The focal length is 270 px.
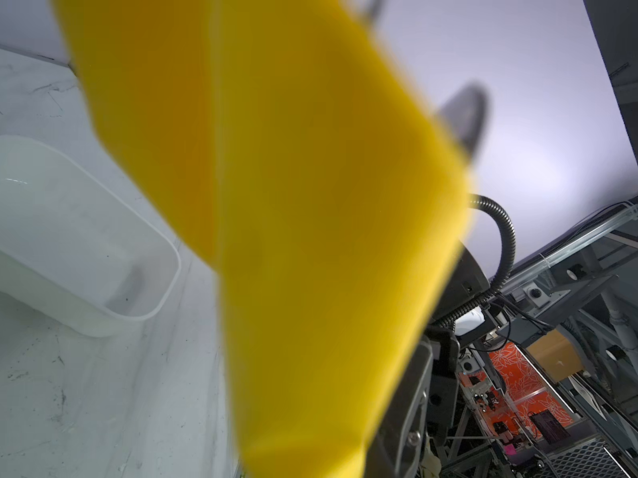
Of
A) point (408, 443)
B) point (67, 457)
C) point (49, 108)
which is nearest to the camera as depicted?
point (408, 443)

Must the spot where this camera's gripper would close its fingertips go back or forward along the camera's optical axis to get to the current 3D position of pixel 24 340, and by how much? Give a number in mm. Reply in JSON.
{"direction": "forward", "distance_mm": 205}

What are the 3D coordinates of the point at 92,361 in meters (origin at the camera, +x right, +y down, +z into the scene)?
(-0.270, 0.136, 0.338)

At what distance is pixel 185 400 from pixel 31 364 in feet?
0.586

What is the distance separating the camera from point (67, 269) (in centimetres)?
37.0

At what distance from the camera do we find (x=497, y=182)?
0.648 metres

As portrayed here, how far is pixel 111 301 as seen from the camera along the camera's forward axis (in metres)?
0.393

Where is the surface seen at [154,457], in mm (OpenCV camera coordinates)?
(-195, 245, 335)

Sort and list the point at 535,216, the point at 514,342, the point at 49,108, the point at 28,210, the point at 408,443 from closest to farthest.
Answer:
the point at 408,443 → the point at 28,210 → the point at 49,108 → the point at 514,342 → the point at 535,216

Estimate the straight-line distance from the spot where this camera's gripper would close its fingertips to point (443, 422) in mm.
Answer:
115

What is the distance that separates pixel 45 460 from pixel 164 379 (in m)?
0.134

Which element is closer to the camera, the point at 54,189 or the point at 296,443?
the point at 296,443

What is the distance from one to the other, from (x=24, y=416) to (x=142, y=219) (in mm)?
244

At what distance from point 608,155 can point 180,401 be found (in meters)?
0.994

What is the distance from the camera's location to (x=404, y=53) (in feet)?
1.914

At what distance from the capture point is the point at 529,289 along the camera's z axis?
0.708m

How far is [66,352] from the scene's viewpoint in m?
0.322

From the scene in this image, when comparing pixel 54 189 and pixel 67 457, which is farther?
pixel 54 189

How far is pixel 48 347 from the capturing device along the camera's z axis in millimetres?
311

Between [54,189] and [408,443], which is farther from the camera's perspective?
[54,189]

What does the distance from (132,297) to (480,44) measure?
804 mm

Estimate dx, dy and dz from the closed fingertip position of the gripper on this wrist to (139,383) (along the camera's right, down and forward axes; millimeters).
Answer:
(-237, 126, 271)

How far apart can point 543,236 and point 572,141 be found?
0.738 ft

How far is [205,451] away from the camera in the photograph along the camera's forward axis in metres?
0.386

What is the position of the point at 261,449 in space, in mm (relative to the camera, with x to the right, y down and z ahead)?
(-13, 46, 64)

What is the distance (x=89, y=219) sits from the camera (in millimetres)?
418

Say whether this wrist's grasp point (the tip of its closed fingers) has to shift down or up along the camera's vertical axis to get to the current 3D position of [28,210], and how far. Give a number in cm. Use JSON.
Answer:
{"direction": "up", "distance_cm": 8.5}
